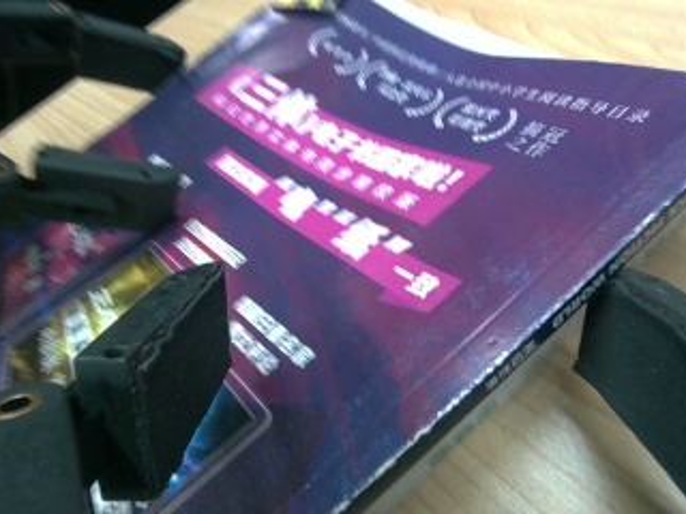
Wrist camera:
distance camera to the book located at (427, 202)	0.108 metres.
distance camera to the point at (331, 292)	0.119 metres.
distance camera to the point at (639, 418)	0.075 metres.
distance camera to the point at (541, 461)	0.103 metres.
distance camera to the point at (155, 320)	0.071 metres.
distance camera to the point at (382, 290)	0.105 metres.
